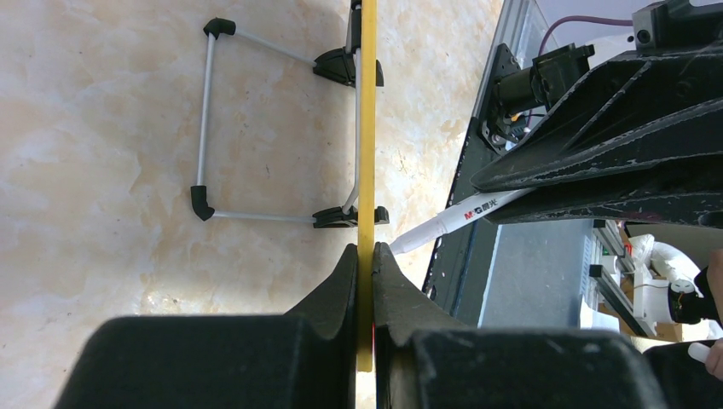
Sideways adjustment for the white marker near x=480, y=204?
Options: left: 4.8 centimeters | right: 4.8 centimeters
right: 4.8 centimeters

